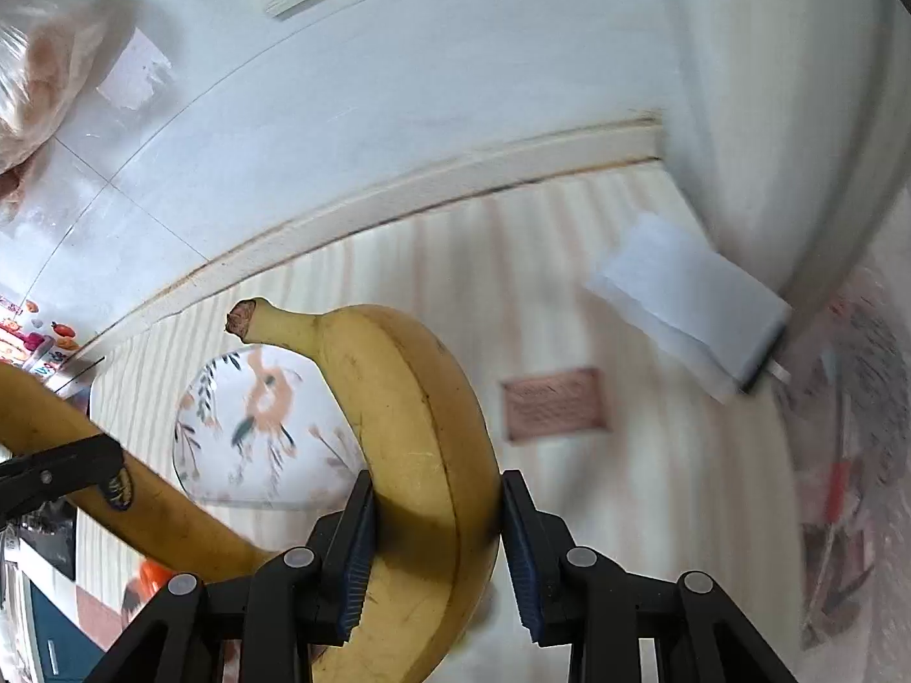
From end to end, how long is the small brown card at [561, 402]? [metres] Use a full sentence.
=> In real life, the small brown card at [561, 402] is about 0.072 m long.
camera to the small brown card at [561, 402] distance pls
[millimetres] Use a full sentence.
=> From the viewpoint of this photo, the small brown card at [561, 402] is 280 mm away.
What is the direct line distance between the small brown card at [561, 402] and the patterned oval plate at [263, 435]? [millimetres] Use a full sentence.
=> The patterned oval plate at [263, 435] lies at a distance from the small brown card at [561, 402] of about 272 mm.
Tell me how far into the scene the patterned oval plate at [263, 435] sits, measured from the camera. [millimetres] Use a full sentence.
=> The z-distance from the camera to the patterned oval plate at [263, 435] is 359 mm.
